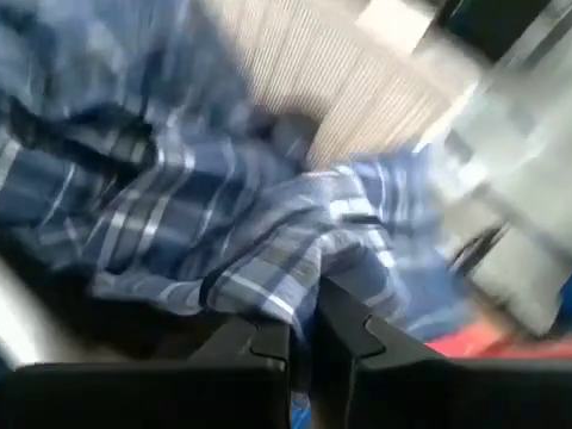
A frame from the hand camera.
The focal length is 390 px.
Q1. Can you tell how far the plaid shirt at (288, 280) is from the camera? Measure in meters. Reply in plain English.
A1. The plaid shirt at (288, 280) is at a depth of 0.085 meters.

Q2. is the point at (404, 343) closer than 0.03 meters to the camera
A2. Nope.

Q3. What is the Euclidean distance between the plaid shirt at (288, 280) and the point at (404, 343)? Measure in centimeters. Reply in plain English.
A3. Going straight from the plaid shirt at (288, 280) to the point at (404, 343) covers 2.9 centimeters.

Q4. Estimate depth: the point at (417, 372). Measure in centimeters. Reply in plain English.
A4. The point at (417, 372) has a depth from the camera of 4.2 centimeters.

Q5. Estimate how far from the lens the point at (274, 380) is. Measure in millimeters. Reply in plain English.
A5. The z-distance from the camera to the point at (274, 380) is 34 millimeters.

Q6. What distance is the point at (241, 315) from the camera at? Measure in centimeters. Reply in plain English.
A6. The point at (241, 315) appears at a camera distance of 7.3 centimeters.

